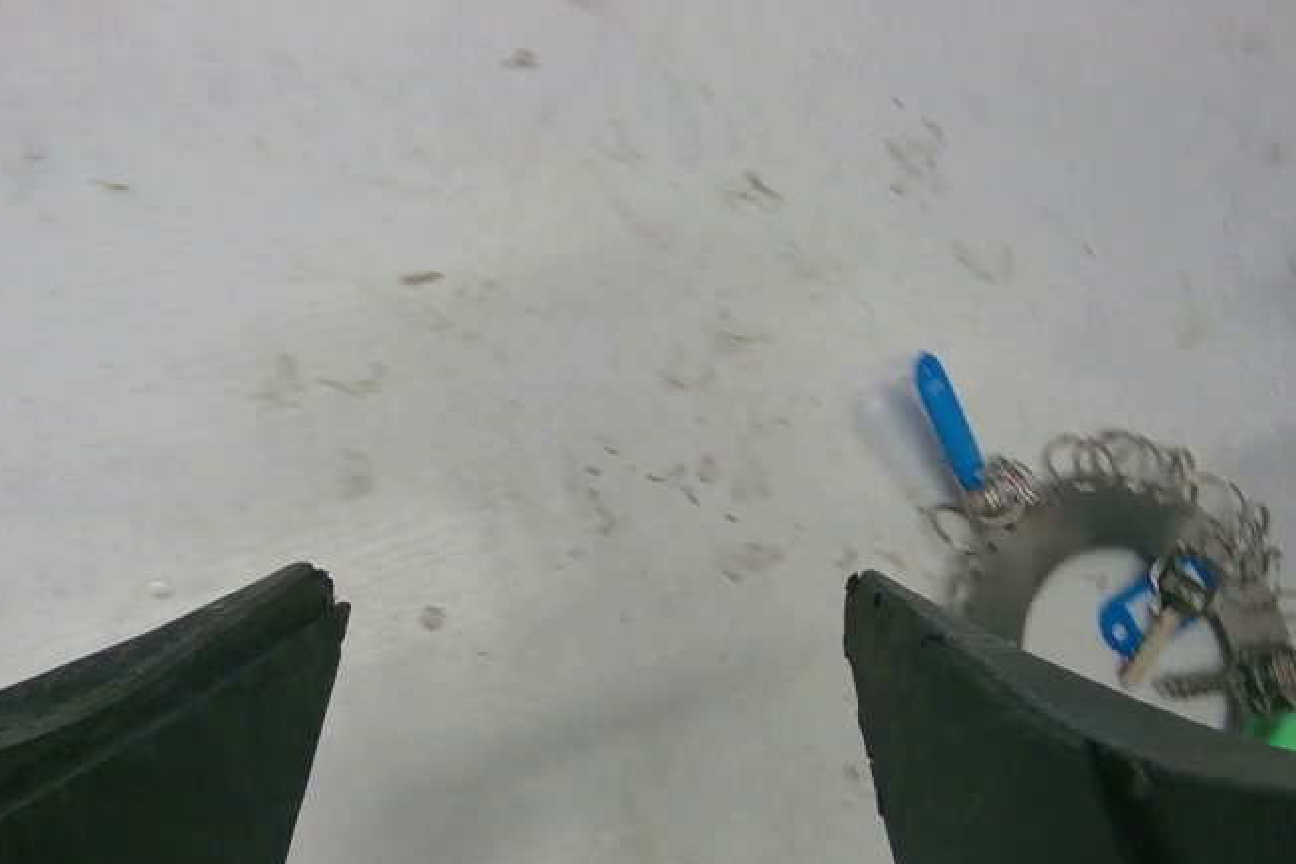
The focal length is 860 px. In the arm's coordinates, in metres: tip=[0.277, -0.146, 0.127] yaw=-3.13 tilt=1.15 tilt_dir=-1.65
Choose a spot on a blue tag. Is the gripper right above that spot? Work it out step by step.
Blue tag: pixel (1124, 615)
Where the gripper would land: (524, 638)
Error right in the picture ≈ 0.210 m
Error up in the picture ≈ 0.012 m
Picture right, in the arm's axes = (cos(yaw), sin(yaw)) = (cos(-3.13), sin(-3.13)) = (-1.000, -0.012)
Picture up, in the arm's axes = (-sin(yaw), cos(yaw)) = (0.012, -1.000)
Move = error right · picture right + error up · picture up = 0.210 · (-1.000, -0.012) + 0.012 · (0.012, -1.000) = (-0.210, -0.015) m
New position = tip + move = (0.277, -0.146) + (-0.210, -0.015) = (0.067, -0.161) m
Distance to move = √((-0.210)² + (-0.015)²) = 0.211 m
Lined up (within 0.02 m)? 0.211 ≥ 0.02, so no
